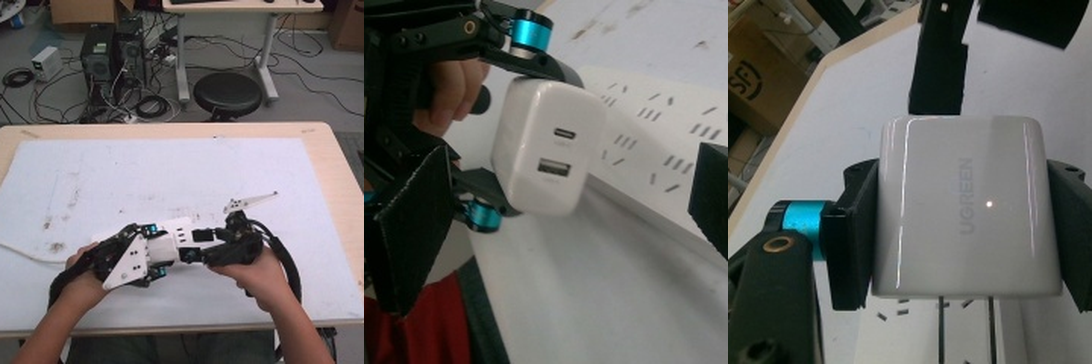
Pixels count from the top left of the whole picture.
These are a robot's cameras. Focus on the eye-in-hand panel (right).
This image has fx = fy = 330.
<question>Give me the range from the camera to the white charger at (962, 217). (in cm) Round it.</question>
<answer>8cm</answer>
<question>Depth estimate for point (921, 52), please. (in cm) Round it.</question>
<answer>14cm</answer>
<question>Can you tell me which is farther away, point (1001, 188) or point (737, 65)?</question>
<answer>Point (737, 65)</answer>
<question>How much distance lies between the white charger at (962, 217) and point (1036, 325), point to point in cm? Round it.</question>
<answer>12cm</answer>
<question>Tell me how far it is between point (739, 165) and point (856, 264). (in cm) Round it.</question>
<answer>231cm</answer>
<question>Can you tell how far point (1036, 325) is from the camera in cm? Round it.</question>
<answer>16cm</answer>
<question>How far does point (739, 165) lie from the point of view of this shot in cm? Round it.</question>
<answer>213cm</answer>
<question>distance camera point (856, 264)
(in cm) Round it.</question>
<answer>7cm</answer>
